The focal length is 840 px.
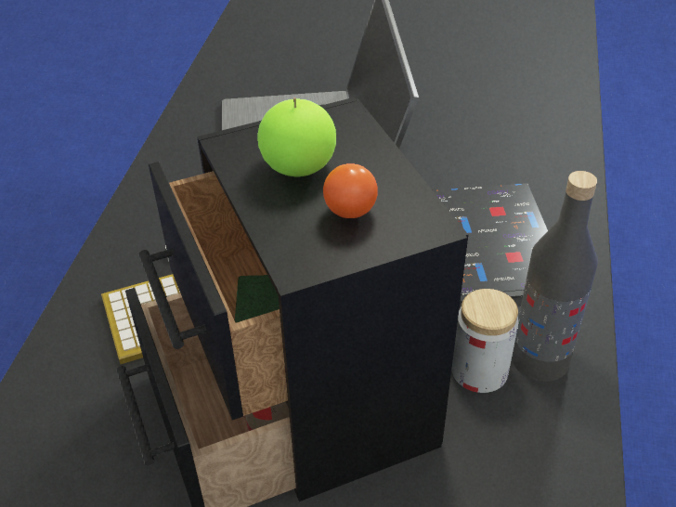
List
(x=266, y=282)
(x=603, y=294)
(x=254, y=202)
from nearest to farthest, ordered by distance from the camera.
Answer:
1. (x=254, y=202)
2. (x=266, y=282)
3. (x=603, y=294)

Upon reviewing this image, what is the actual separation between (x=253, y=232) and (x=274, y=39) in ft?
3.404

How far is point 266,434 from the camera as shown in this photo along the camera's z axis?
2.874 ft

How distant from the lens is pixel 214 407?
1049mm

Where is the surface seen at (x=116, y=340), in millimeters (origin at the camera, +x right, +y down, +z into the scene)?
(-298, 117, 1127)

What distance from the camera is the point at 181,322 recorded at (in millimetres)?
1043

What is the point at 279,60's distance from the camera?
1.675 metres

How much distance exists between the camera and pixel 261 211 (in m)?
0.812

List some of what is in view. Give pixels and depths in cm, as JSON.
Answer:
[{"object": "bottle", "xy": [557, 287], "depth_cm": 96.8}, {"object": "ball", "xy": [350, 190], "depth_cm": 76.7}, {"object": "jar", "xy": [485, 340], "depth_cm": 99.8}, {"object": "book", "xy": [496, 235], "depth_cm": 126.7}]

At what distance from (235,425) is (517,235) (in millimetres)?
521

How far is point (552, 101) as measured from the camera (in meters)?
1.554

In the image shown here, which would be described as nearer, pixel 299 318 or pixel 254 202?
pixel 299 318

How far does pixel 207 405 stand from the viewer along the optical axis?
3.449 ft

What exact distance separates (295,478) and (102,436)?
0.858ft

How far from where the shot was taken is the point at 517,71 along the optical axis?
5.349ft

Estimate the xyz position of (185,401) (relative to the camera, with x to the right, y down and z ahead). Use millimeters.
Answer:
(-193, 187, 1056)

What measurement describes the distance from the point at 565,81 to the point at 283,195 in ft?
3.130

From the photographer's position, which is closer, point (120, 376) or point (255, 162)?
point (255, 162)
